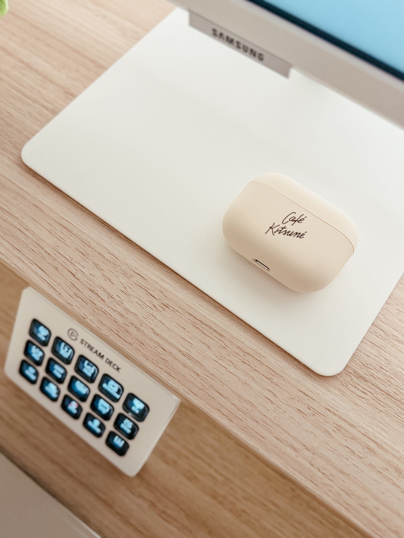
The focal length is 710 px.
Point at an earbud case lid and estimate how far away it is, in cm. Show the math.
Location: (290, 232)
Edges: (234, 201), (345, 262)
Size in pixels = √((345 − 234)² + (262 − 201)²) = 127 px
Actual size ≈ 6.0 cm
Depth = focal length × actual size / size in pixels = 710 × 6.0 / 127 = 33.5 cm
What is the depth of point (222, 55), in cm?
41.2
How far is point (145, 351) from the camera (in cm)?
33.3
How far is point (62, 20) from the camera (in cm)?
41.8
